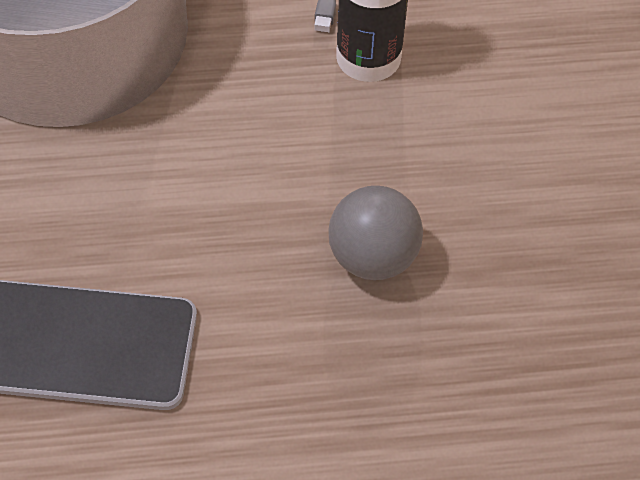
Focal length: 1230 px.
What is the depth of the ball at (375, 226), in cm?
72.0
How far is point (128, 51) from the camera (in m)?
0.769
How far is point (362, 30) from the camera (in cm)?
79.0
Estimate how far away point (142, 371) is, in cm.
71.2
